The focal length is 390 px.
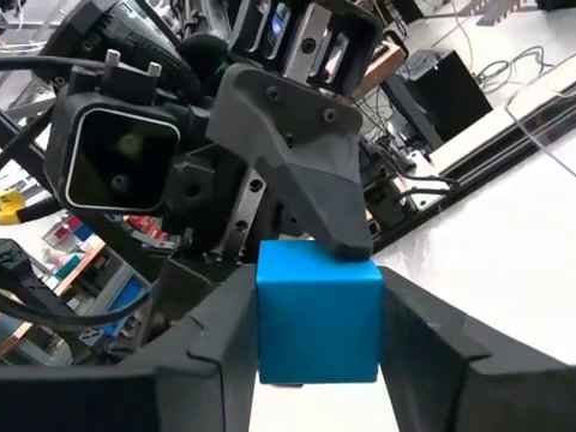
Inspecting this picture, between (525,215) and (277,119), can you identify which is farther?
(525,215)

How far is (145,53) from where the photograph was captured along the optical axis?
0.638 ft

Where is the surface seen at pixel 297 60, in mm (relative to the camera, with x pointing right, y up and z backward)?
(4, 63, -158)

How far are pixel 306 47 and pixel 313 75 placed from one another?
17 mm

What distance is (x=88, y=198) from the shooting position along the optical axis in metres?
0.16

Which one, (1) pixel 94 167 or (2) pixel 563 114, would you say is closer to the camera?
(1) pixel 94 167

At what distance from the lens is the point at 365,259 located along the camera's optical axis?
0.348ft

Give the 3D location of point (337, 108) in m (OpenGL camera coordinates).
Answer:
(0.020, 0.043, -0.156)

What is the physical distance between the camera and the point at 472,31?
11.181ft

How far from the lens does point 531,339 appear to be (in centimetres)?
33.7

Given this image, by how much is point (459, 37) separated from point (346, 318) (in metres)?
3.91

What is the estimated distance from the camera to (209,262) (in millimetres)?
183

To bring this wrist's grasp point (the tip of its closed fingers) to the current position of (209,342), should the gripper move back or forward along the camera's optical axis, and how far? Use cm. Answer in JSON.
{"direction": "back", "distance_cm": 4.7}

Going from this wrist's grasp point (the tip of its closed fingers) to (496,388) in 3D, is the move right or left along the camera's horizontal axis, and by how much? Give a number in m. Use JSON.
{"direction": "right", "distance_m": 0.021}

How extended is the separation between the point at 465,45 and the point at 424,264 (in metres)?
3.39

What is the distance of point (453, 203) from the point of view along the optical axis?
0.57 meters

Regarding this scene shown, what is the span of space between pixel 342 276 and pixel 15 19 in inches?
155.49

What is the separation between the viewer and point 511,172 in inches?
20.71

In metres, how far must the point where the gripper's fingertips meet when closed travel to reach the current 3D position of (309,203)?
0.02

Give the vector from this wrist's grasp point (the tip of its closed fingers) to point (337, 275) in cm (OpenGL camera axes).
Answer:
(0.5, 0.5, 1.4)

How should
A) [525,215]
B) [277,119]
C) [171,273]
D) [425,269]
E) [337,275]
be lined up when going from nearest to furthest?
[337,275], [277,119], [171,273], [525,215], [425,269]

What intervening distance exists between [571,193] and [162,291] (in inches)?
17.57

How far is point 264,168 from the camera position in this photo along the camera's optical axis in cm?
13.4

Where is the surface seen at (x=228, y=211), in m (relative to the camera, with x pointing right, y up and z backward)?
(-0.028, 0.002, -0.183)

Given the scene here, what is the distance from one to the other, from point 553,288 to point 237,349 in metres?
0.38

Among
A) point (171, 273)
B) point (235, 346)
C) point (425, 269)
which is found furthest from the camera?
point (425, 269)

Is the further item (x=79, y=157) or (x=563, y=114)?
(x=563, y=114)
